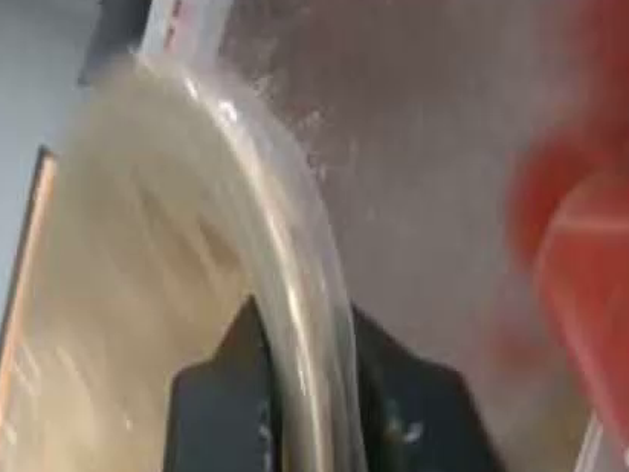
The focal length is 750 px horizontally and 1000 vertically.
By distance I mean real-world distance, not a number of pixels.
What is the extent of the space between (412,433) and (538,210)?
28.8 centimetres

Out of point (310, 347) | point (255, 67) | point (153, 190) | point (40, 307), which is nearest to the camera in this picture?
point (310, 347)

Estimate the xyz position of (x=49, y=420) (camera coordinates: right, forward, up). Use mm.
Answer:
(-70, 188, -36)

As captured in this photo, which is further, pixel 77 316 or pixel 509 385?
pixel 509 385

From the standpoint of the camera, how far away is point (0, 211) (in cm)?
363.7

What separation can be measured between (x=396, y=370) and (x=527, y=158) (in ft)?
0.891

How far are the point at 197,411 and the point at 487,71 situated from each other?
28.3cm

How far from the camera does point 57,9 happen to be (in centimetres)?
497.8

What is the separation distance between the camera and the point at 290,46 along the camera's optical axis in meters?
0.350

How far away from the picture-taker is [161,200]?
16.4cm

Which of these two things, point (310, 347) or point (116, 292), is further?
point (116, 292)

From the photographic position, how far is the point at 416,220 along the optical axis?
1.241 ft

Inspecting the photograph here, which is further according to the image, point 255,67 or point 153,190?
point 255,67

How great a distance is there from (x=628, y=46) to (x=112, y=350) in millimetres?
270

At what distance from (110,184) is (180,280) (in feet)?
0.081

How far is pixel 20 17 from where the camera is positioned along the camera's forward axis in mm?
4736

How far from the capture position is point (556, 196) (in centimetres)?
37.4

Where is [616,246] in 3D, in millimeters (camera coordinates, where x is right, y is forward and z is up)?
(132, 345, -5)

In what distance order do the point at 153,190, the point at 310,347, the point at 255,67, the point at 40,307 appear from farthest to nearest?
the point at 255,67 > the point at 40,307 > the point at 153,190 > the point at 310,347

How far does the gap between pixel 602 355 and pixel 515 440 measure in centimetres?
7.4

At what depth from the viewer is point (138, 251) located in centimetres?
17.2

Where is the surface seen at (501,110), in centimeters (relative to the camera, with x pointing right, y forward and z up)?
(8.6, 36.7, 4.3)

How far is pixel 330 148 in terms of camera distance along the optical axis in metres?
0.364
